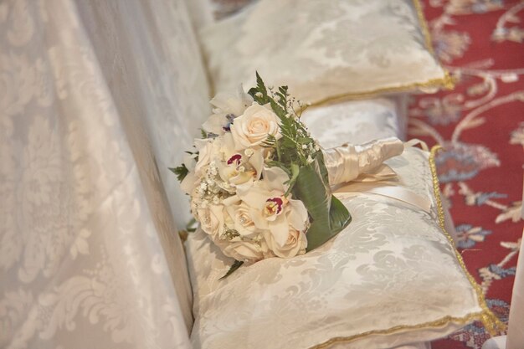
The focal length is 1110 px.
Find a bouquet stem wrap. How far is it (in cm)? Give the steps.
Position in the image: (361, 160)
Edges: (326, 168), (403, 149)
Apparent size = √((403 - 326)² + (168 - 149)²) = 79 px
Real size ≈ 11.7 cm
Distance from the camera = focal length · real size / apparent size = 1110 · 11.7 / 79 = 164.4 cm
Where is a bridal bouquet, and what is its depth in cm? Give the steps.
Position in the image: (260, 179)
Edges: (225, 94), (292, 256)
Apparent size = √((292 - 225)² + (256 - 94)²) = 175 px
Real size ≈ 23.6 cm
Distance from the camera = focal length · real size / apparent size = 1110 · 23.6 / 175 = 149.7 cm
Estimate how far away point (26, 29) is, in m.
1.317
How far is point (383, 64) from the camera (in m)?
2.089
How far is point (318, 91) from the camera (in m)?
2.102
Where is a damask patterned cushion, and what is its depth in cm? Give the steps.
Position in the image: (344, 281)
Edges: (196, 314), (457, 256)
Apparent size = √((457 - 196)² + (314 - 256)²) = 267 px
Real size ≈ 34.9 cm
Distance from the camera = focal length · real size / apparent size = 1110 · 34.9 / 267 = 145.1 cm
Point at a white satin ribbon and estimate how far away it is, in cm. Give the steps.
Position in the image: (371, 171)
Edges: (324, 156), (430, 201)
Apparent size = √((430 - 324)² + (201 - 156)²) = 115 px
Real size ≈ 17.0 cm
Distance from the camera = focal length · real size / apparent size = 1110 · 17.0 / 115 = 164.1 cm
